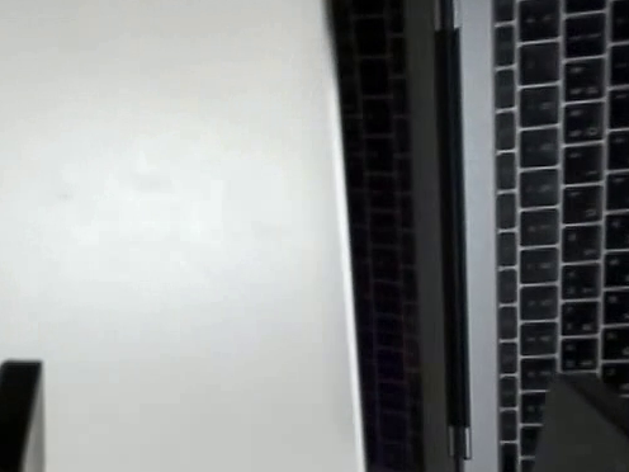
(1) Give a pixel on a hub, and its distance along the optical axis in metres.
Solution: Hub not found
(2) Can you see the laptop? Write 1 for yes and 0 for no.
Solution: 1
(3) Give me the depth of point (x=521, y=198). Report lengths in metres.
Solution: 0.472 meters
